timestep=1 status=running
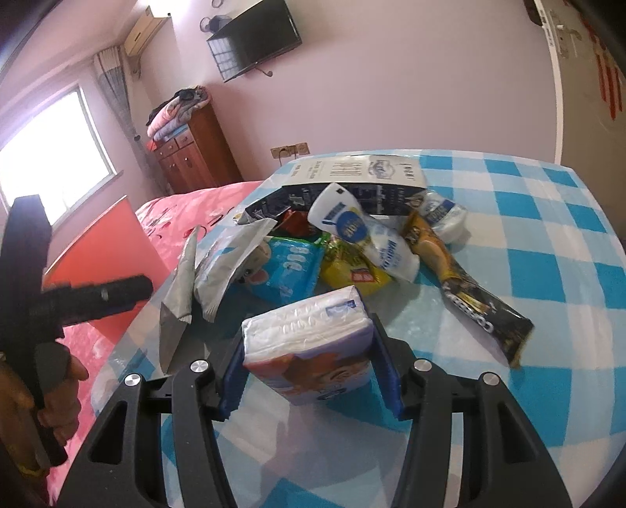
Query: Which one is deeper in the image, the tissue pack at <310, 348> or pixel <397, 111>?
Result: pixel <397, 111>
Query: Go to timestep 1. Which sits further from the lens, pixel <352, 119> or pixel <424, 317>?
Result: pixel <352, 119>
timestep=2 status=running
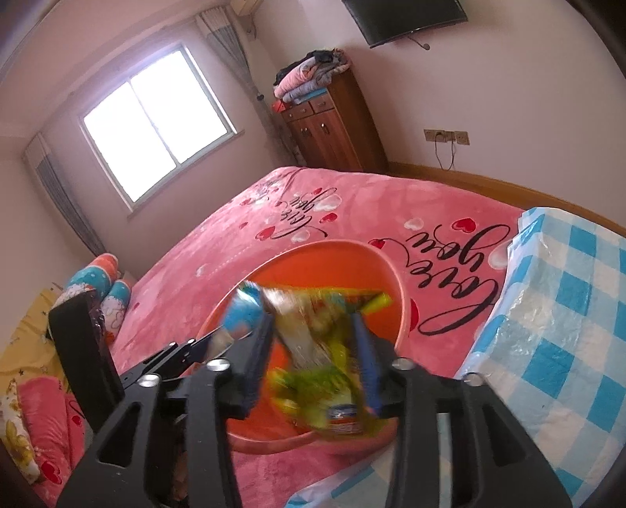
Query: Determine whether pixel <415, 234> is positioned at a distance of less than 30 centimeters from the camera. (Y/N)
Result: N
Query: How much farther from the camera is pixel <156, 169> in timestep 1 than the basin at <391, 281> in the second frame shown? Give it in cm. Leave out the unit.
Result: 200.9
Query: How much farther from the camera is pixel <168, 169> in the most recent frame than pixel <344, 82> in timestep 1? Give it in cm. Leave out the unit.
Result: 95.5
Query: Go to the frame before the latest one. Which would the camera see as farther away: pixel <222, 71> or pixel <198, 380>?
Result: pixel <222, 71>
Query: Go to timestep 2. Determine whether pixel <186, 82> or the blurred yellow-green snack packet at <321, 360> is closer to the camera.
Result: blurred yellow-green snack packet at <321, 360>
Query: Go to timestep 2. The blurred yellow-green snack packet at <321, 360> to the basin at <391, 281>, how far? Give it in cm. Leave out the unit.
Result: 10.7
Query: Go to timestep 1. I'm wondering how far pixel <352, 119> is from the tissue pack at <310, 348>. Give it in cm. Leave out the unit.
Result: 151.2
